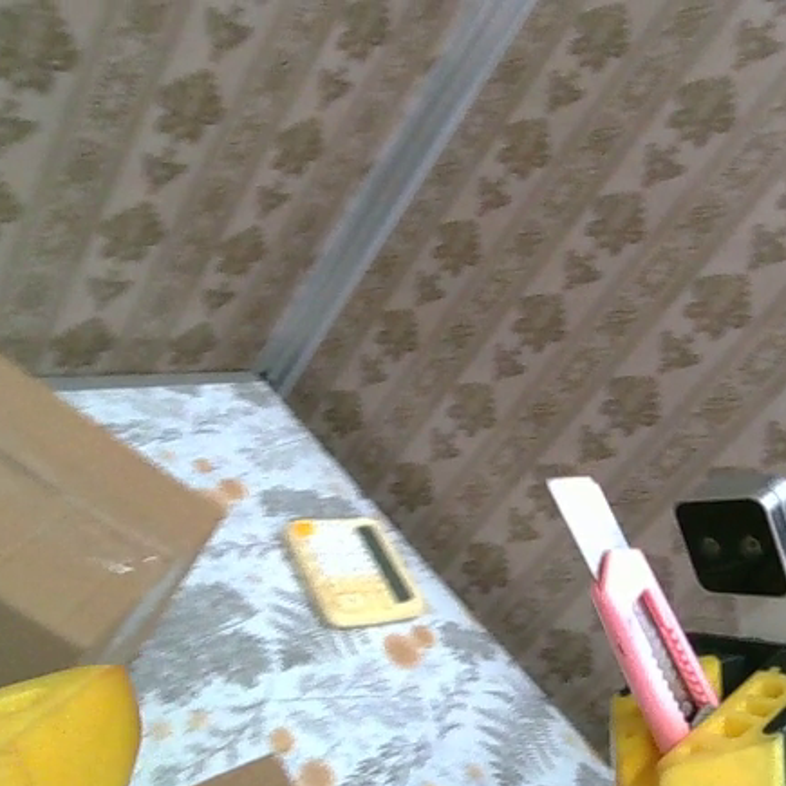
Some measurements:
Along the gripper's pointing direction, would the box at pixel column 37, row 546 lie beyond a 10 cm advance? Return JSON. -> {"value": true}
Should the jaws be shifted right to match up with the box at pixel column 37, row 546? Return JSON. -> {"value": false}
